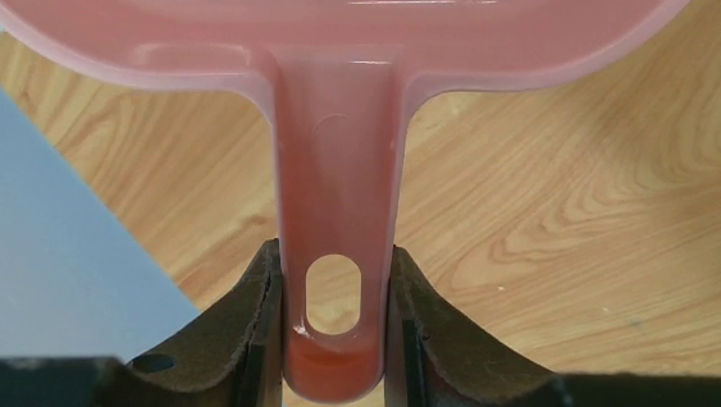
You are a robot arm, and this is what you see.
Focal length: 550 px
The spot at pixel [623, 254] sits 9.6 in from the camera.
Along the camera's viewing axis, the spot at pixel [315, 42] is 4.2 in out.
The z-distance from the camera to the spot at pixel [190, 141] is 12.9 in.
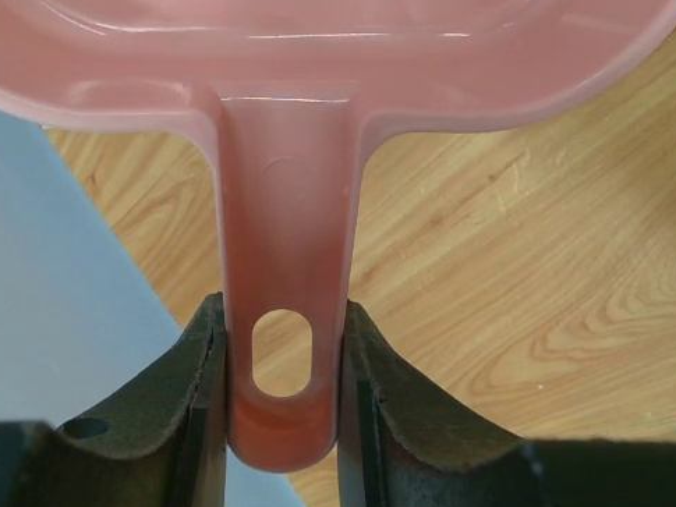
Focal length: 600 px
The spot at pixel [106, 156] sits 16.8 in from the camera.
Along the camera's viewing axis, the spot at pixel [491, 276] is 12.0 in out.
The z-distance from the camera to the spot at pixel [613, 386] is 11.5 in.
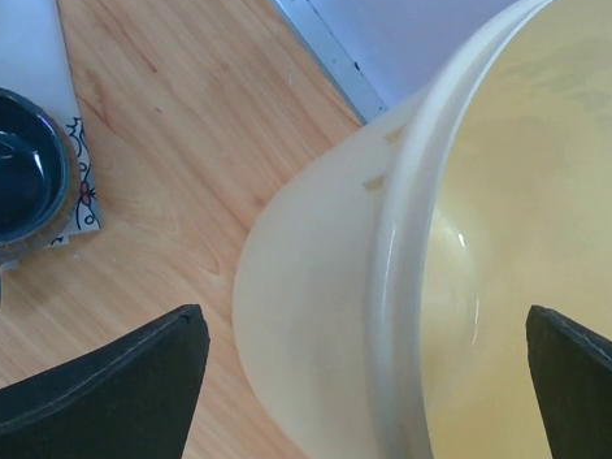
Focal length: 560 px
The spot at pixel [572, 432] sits 4.2 in from the camera.
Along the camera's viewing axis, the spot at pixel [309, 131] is 15.3 in out.
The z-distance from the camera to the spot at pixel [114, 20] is 13.8 in.
